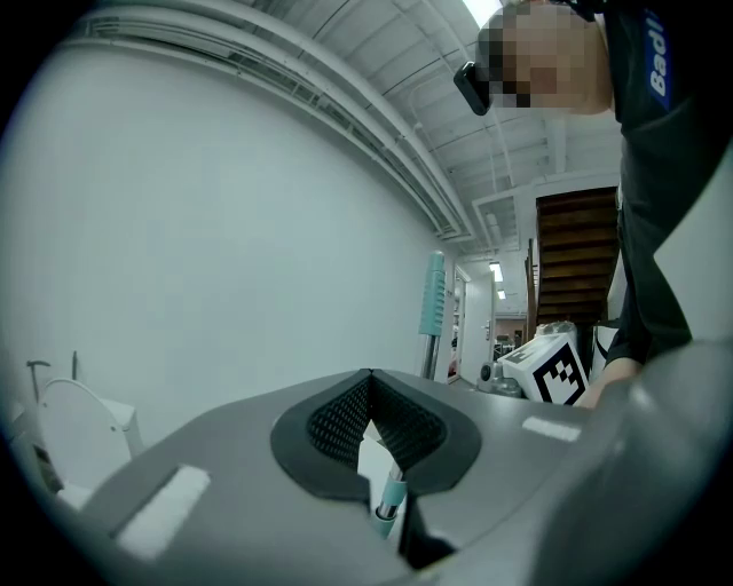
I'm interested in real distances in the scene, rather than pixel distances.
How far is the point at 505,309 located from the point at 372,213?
14.572 ft

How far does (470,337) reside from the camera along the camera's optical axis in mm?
2974

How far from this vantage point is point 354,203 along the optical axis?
4.145 feet

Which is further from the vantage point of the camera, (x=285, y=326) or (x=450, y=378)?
(x=450, y=378)

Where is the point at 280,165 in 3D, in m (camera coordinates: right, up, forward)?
(-0.530, 0.732, 0.845)

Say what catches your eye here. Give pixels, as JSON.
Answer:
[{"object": "grip", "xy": [433, 294]}]

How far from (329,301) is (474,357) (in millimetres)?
2925

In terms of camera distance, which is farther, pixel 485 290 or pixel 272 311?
pixel 485 290

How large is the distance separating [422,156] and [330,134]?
77.0 centimetres

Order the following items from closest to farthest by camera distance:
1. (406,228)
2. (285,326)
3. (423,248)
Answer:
(285,326) → (406,228) → (423,248)

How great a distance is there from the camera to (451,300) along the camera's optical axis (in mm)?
2661

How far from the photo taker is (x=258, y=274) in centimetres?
76.7

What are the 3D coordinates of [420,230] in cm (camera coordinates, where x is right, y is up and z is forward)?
(65.0, 69.9, 203.5)

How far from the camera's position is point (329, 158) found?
1.107 meters

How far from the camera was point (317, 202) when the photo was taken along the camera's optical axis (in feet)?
3.391

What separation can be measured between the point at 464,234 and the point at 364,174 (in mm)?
1699

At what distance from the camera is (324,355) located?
3.283ft

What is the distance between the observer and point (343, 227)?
46.20 inches
